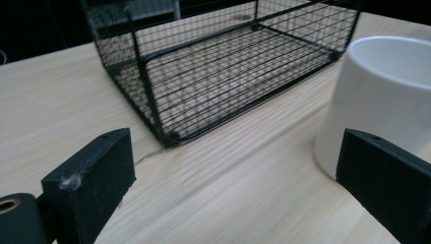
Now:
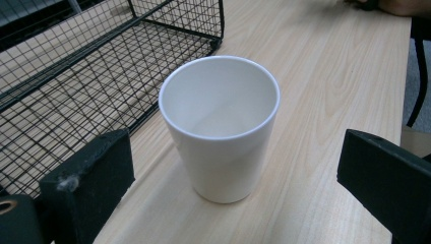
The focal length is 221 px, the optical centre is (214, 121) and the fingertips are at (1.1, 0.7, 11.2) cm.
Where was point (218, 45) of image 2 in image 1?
[337, 58]
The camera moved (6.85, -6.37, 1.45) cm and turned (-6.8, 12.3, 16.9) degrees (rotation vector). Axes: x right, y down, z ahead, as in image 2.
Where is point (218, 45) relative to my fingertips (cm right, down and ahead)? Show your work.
Same point in image 1: (337, 58)
Lens distortion: small
Corrected for the turn = (337, 58) rotated by (6.8, -12.3, -16.9) degrees = (260, 9)
Disparity in x = 260 − 218 = 42 px
Pixels from centre = 260 − 214 = 46 px
Depth = (focal length × move right − pixels from centre × move ahead) ÷ disparity = (221 × 6.85 − 46 × 1.45) ÷ 42 = (1513.85 − 66.7) ÷ 42 = 1447.15 ÷ 42 = 34.5 cm
Right of the camera = (x − centre x) × depth ÷ focal length = (218 − 214) × 34.5 ÷ 221 = 0.6 cm
Down from the camera = (y − centre y) × depth ÷ focal length = (45 − 121) × 34.5 ÷ 221 = -11.9 cm
Offset = (right, down, depth) − fingertips = (0.6, -11.9, 34.5) − (1.1, 0.7, 11.2) = (-0.5, -12.6, 23.3) cm
If I closed now, would that point be between the fingertips? no
